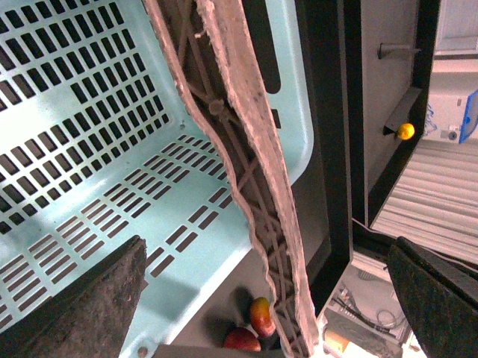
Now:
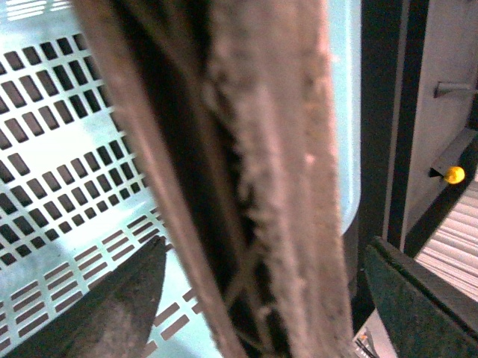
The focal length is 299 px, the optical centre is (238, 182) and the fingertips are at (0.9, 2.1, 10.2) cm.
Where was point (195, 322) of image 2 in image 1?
[180, 258]
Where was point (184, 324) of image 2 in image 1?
[171, 261]
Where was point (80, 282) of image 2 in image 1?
[66, 248]
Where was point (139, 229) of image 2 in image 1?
[116, 195]
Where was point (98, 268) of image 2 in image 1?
[82, 233]
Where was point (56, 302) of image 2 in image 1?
[45, 268]
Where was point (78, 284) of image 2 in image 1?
[64, 250]
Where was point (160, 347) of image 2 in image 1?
[152, 283]
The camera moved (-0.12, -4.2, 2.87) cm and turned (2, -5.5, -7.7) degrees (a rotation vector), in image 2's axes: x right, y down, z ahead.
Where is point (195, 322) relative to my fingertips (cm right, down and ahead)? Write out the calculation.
Match in image 1: (180, 258)
Lens distortion: small
Corrected for the turn = (180, 258) rotated by (-2, 5.5, 7.7) degrees = (199, 261)
Shift in y = 261 - 322 = -61 px
Pixels from centre = 261 - 182 = 79 px
Depth = (focal length * move down - pixels from centre * move ahead) / shift = (299 * (-4.2) - 79 * 2.87) / (-61) = (-1255.8 - 226.73) / (-61) = -1482.53 / (-61) = 24.3 cm
Right of the camera ~ -3.6 cm
Down from the camera ~ 11.6 cm
Offset = (right, down, depth) - fingertips = (-3.6, 11.6, 24.3) - (0.9, 2.1, 10.2) = (-4.5, 9.5, 14.1) cm
Between the fingers? no
